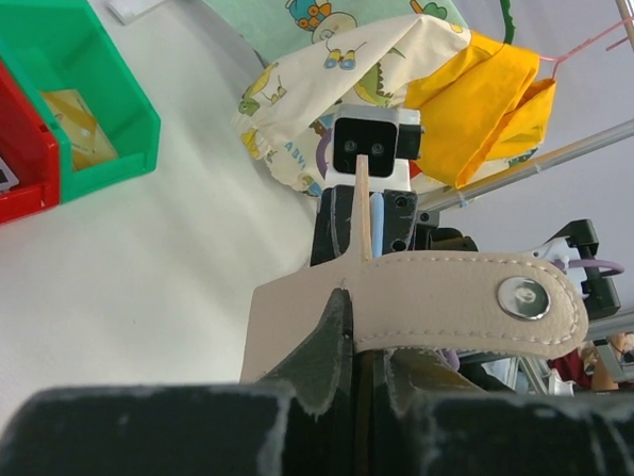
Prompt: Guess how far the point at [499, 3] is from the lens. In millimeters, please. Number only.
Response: 688

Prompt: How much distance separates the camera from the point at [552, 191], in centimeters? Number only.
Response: 78.8

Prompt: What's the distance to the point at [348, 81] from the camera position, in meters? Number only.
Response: 0.485

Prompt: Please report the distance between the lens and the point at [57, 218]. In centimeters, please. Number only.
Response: 48.6

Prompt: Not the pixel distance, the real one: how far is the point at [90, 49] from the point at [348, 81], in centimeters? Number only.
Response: 27.8

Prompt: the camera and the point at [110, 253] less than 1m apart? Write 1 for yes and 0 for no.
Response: 1

